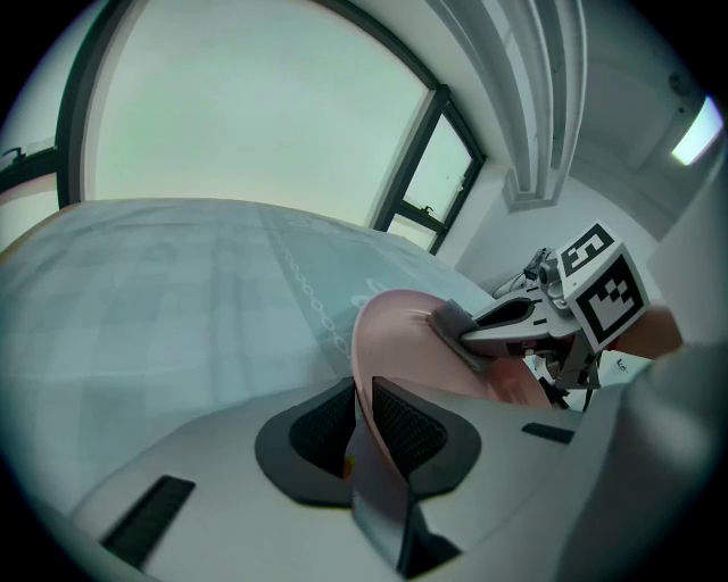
Roughly how far is the spot at pixel (410,427) from the plate near (399,342) in the actual scene?
roughly 9.8 cm
Roughly how far is the spot at pixel (498,312) from the spot at pixel (291,196) in the actual scene?
roughly 99.2 cm
Roughly how far is the spot at pixel (506,176) from the spot at pixel (240,157) in the actual scene?
roughly 215.9 cm
Roughly how far is the spot at pixel (471,269) from the spot at pixel (316,247) in the actual scene?
roughly 215.0 cm
the depth at the plate near (399,342)?
roughly 16.4 cm
